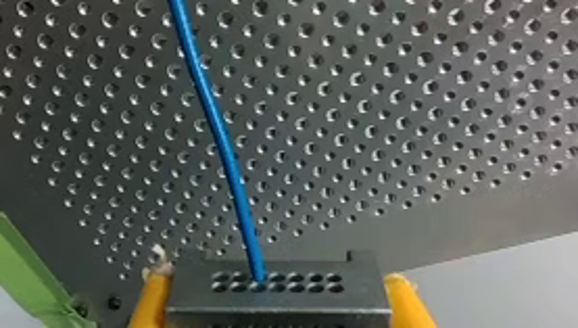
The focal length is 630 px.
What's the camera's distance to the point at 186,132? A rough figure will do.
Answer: About 395 mm.
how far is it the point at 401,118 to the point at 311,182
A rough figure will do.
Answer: About 76 mm.
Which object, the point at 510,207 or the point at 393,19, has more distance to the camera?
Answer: The point at 510,207.
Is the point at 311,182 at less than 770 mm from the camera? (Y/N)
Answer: Y.
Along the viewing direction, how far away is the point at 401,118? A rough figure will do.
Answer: About 397 mm.
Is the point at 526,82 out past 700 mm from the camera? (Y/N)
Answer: N.
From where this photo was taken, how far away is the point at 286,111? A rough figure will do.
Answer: About 390 mm.
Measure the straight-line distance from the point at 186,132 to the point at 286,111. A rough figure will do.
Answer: About 65 mm.
